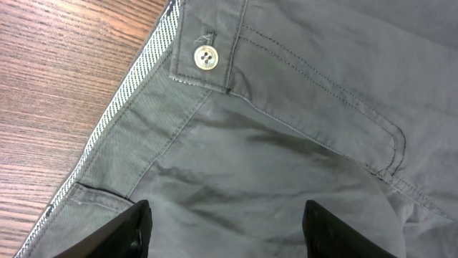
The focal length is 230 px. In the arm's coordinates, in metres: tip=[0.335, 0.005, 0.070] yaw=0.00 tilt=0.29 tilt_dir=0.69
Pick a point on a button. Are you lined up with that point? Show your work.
Button: at (205, 54)
Where the gripper would land: (203, 145)
Gap right in the image: about 0.002 m
Gap up in the image: about 0.064 m
Image right, in the arm's axes = (cos(yaw), sin(yaw)) = (cos(0.00), sin(0.00)) = (1.000, 0.000)
Image up, in the arm's axes = (-sin(yaw), cos(yaw)) = (0.000, 1.000)
Move = gap right * image right + gap up * image up = 0.002 * (1.000, 0.000) + 0.064 * (0.000, 1.000) = (0.002, 0.064) m
New position = tip + move = (0.335, 0.005) + (0.002, 0.064) = (0.337, 0.069) m
Distance to move = sqrt(0.002^2 + 0.064^2) = 0.064 m
Lined up (within 0.02 m)? 0.064 >= 0.02, so no
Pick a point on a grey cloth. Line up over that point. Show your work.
Grey cloth: at (317, 118)
Where the gripper would land: (203, 145)
Gap right in the image: about 0.092 m
Gap up in the image: about 0.017 m
Image right, in the arm's axes = (cos(yaw), sin(yaw)) = (cos(0.00), sin(0.00)) = (1.000, 0.000)
Image up, in the arm's axes = (-sin(yaw), cos(yaw)) = (0.000, 1.000)
Move = gap right * image right + gap up * image up = 0.092 * (1.000, 0.000) + 0.017 * (0.000, 1.000) = (0.092, 0.017) m
New position = tip + move = (0.335, 0.005) + (0.092, 0.017) = (0.427, 0.022) m
Distance to move = sqrt(0.092^2 + 0.017^2) = 0.094 m
Lined up before the move (within 0.02 m)? 0.094 >= 0.02, so no
